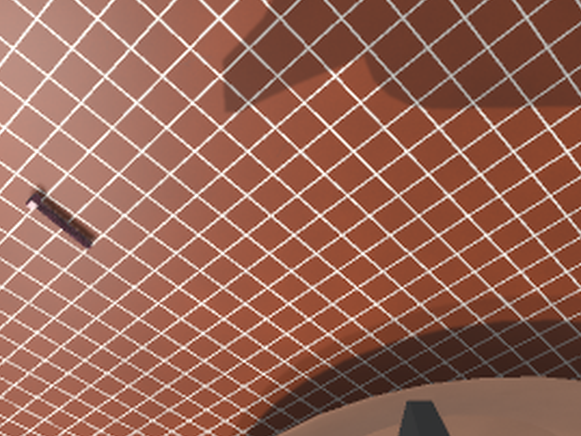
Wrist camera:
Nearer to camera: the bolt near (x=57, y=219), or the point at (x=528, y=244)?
the bolt near (x=57, y=219)
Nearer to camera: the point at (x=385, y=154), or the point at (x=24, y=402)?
the point at (x=385, y=154)
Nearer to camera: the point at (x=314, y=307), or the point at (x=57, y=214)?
the point at (x=57, y=214)
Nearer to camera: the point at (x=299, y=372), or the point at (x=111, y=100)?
the point at (x=111, y=100)
